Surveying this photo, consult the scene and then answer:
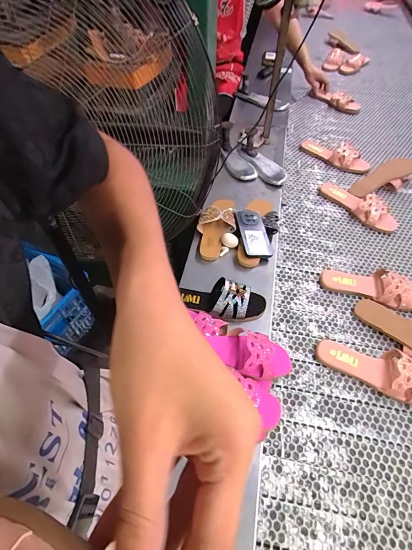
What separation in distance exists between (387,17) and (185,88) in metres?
1.182

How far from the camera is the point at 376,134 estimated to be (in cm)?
132.3

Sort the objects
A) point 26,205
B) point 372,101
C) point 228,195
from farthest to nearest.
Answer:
point 372,101 > point 228,195 > point 26,205

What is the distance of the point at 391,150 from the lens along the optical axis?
49.95 inches

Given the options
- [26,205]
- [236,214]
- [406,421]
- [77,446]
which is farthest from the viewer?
[236,214]

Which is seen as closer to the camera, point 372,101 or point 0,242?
point 0,242

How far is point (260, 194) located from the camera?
102.7 centimetres

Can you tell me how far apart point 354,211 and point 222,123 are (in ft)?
1.985

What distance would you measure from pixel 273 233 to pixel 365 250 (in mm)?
272

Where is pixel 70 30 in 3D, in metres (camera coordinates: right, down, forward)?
(-0.438, -0.790, 0.995)

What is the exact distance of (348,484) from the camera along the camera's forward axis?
1.835 feet

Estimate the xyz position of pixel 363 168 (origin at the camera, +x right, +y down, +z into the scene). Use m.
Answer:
(0.556, -0.377, 1.090)

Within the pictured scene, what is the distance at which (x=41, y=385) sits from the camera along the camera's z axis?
0.791 ft

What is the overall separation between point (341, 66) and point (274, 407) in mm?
1739

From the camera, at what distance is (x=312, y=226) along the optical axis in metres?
0.955

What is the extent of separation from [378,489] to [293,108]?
1.575 m

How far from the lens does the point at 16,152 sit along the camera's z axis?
0.215 m

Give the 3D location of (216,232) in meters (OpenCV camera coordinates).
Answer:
(0.031, -0.122, 0.882)

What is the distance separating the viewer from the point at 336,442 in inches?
23.65

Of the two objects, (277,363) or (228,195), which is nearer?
(277,363)

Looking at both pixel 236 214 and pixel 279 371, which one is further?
pixel 236 214

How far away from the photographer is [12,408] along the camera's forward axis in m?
0.212

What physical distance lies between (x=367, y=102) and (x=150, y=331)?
157.3 cm
